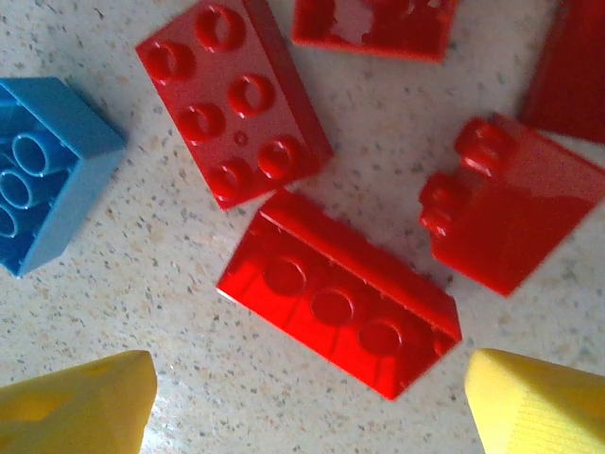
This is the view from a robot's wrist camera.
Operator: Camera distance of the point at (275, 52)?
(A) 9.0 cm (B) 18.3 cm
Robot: A
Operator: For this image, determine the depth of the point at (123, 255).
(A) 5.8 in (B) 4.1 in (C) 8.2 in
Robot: A
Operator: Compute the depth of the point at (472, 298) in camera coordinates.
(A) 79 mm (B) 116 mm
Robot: B
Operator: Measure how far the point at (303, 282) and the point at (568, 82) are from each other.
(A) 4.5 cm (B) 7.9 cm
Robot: B
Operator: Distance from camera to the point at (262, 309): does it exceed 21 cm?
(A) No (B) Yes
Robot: A
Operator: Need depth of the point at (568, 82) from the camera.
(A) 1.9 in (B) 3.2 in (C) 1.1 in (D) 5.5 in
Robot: B
